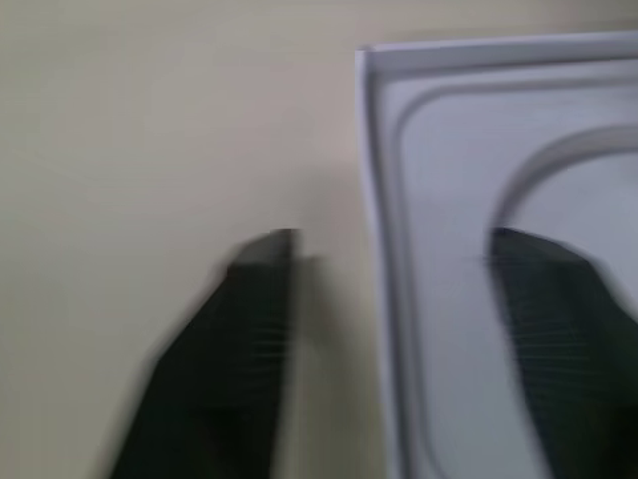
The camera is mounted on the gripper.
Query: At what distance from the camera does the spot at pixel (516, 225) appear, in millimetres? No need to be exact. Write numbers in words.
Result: one hundred three millimetres
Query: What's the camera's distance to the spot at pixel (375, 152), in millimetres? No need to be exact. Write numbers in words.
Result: one hundred ten millimetres
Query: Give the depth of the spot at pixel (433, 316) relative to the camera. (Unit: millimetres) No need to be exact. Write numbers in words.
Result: ninety-seven millimetres
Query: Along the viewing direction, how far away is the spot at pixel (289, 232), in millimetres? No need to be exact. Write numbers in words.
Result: one hundred five millimetres
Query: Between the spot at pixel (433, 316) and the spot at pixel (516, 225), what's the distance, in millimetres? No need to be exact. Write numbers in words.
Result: twenty-six millimetres
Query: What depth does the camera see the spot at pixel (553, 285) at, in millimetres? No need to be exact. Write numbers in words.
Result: eighty-two millimetres
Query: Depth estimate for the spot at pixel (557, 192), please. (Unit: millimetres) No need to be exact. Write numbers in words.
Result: one hundred six millimetres
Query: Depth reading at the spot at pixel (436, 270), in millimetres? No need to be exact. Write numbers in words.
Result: one hundred millimetres
